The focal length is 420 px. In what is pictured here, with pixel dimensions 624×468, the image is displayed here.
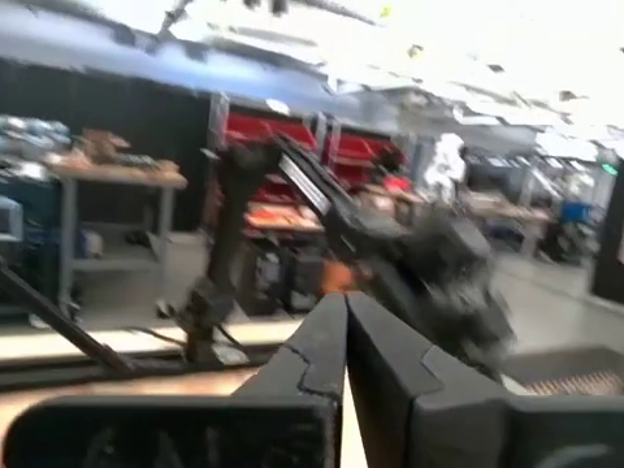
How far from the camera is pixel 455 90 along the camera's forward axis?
17.437ft

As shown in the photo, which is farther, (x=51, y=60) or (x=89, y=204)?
(x=51, y=60)

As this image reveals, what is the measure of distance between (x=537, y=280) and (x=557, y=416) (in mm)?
5999

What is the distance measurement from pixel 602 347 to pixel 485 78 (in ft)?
10.773

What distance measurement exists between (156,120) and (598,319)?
16.275 ft

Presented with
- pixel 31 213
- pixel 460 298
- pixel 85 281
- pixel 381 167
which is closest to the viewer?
pixel 460 298

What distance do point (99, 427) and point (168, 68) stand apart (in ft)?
16.362

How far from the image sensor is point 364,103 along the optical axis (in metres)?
5.307

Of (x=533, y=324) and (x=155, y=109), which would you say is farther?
(x=155, y=109)

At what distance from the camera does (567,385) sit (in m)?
2.778

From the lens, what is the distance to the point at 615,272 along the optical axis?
176.38 inches

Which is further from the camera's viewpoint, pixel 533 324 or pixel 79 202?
pixel 533 324

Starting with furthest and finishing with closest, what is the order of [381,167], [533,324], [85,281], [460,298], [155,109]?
[381,167], [155,109], [533,324], [85,281], [460,298]

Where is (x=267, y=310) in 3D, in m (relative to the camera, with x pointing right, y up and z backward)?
(-0.344, -0.577, -3.194)

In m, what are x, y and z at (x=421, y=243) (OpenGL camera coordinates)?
(0.112, -0.010, -0.433)

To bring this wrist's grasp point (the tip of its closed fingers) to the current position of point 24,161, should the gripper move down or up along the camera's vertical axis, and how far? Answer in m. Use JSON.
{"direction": "up", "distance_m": 0.439}

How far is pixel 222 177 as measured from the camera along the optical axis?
2.086ft

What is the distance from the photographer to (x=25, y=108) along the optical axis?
3.891 meters

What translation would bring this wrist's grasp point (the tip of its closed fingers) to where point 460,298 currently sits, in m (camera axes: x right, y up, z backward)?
(0.137, -0.043, -0.304)

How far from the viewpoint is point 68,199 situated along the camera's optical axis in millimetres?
2427

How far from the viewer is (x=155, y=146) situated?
439.8 cm

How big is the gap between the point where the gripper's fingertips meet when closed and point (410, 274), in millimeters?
352

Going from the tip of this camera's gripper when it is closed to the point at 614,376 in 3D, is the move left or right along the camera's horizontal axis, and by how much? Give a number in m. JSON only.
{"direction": "right", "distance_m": 2.126}

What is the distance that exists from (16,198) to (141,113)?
7.333 feet

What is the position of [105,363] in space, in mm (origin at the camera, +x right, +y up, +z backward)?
(-336, -210, -671)

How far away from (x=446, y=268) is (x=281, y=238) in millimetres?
2996

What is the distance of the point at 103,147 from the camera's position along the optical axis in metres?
3.005
